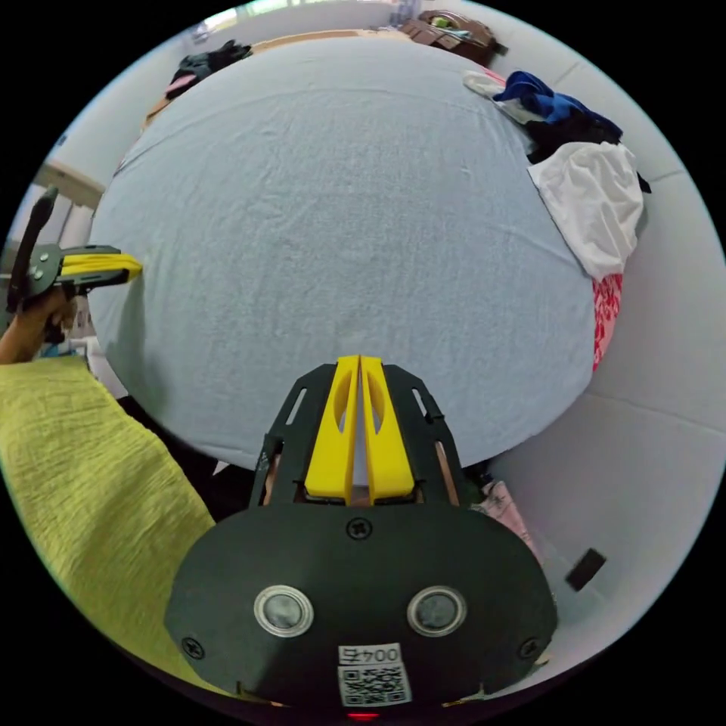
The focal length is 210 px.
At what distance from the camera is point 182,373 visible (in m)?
0.29

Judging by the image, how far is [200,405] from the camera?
0.29 metres

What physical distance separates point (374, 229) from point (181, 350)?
1.249ft

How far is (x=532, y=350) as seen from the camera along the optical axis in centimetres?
31.8

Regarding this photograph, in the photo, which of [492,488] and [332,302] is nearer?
[332,302]

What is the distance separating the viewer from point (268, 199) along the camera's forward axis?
10.46 inches

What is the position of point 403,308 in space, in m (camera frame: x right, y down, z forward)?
(0.056, -0.086, 0.298)

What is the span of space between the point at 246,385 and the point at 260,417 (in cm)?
5.6

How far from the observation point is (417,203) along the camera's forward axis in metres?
0.28

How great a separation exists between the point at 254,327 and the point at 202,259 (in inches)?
6.69

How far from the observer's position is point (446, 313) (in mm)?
302

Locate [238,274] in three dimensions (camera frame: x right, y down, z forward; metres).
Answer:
(-0.200, -0.145, 0.277)

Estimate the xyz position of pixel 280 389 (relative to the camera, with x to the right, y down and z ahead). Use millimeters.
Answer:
(-128, 34, 300)

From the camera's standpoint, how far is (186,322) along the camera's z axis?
277 mm

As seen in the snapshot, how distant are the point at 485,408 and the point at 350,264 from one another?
1.050ft

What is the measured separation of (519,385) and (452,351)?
15.8 centimetres

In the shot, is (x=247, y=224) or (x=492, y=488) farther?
(x=492, y=488)

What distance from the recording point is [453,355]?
309mm

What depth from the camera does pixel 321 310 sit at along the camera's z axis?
0.29 meters

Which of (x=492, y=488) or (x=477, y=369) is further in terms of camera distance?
(x=492, y=488)

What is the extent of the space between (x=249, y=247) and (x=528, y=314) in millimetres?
494
